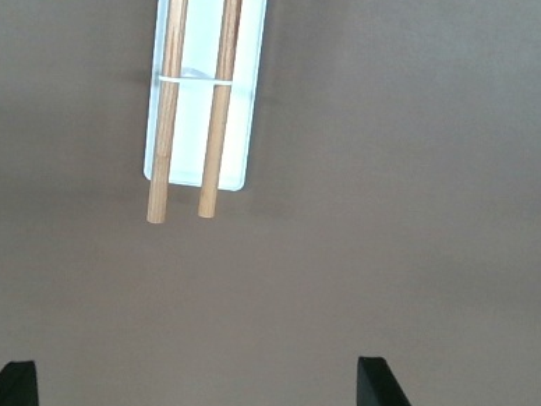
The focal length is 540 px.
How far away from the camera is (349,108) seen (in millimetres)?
551

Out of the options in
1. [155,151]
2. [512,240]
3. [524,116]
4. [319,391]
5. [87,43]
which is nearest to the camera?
[155,151]

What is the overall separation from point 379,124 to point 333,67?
0.249 feet

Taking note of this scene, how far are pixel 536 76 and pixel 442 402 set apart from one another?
0.38 m

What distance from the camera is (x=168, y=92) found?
411 mm

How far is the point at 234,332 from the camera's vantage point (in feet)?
2.03

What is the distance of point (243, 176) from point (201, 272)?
0.12 meters

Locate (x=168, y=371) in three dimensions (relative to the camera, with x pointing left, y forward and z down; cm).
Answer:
(11.9, 63.1, 19.4)

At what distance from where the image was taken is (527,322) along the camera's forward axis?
632 millimetres

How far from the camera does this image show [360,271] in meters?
0.60

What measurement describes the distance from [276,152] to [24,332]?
1.157 feet

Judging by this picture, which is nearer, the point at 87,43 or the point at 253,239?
the point at 87,43

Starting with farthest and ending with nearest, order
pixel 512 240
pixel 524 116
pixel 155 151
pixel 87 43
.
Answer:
pixel 512 240, pixel 524 116, pixel 87 43, pixel 155 151

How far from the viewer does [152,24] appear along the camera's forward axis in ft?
1.70

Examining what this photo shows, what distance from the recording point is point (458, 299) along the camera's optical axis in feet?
2.03

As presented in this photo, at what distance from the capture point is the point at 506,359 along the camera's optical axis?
644 millimetres

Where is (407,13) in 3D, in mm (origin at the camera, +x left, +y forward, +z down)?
(-134, 526, -186)

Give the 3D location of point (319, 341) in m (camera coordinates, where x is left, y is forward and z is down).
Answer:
(-0.055, 0.627, 0.155)

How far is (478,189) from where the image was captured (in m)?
0.58

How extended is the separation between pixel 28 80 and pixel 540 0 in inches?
20.23

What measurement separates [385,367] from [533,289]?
544 millimetres

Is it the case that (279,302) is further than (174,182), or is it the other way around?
(279,302)
